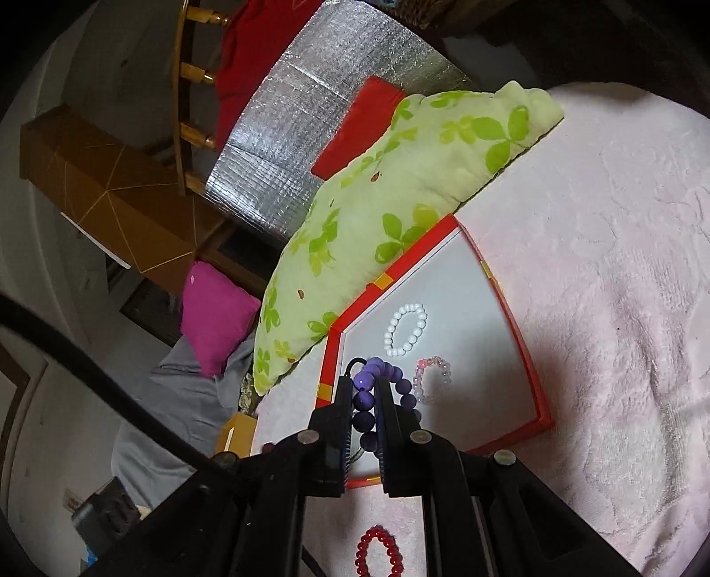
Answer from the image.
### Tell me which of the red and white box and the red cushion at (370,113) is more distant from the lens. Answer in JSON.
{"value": "red cushion"}

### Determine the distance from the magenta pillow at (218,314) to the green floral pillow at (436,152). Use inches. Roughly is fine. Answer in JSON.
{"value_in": 34}

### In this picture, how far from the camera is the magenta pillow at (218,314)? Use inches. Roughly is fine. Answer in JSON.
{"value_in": 35}

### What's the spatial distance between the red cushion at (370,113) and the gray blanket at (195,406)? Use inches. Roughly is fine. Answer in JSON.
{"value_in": 45}

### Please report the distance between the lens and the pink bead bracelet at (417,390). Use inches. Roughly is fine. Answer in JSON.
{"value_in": 10}

